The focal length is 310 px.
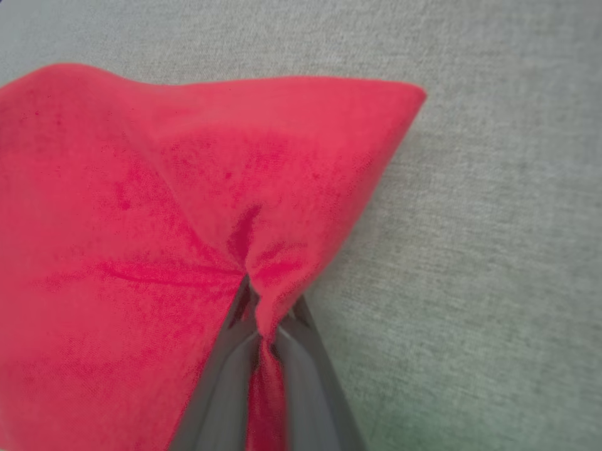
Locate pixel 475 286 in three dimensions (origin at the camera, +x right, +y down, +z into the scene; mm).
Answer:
(46, 16, 87)

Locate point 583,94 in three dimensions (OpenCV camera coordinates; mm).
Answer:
(76, -35, 93)

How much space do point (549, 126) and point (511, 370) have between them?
0.066 meters

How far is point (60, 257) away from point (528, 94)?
17.0 cm

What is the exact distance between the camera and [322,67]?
0.123m

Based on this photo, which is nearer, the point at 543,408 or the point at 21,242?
the point at 543,408

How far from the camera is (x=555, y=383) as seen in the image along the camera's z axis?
0.251 ft

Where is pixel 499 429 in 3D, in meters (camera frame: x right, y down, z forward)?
(0.049, 0.051, 0.078)

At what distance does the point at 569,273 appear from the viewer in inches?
3.21

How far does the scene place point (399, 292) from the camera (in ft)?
0.302

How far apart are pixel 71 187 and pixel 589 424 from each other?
0.170 metres

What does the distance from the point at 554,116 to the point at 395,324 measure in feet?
0.235

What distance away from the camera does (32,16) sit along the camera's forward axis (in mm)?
267

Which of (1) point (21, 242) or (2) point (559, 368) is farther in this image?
(1) point (21, 242)

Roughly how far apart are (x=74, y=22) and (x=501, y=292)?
31.5 centimetres

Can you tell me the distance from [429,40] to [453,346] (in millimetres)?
98

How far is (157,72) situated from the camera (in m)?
0.159

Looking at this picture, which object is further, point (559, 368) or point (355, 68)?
point (355, 68)

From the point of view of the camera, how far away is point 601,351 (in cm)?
7.5

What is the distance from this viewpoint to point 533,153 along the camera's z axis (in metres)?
0.092

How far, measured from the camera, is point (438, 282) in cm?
9.0
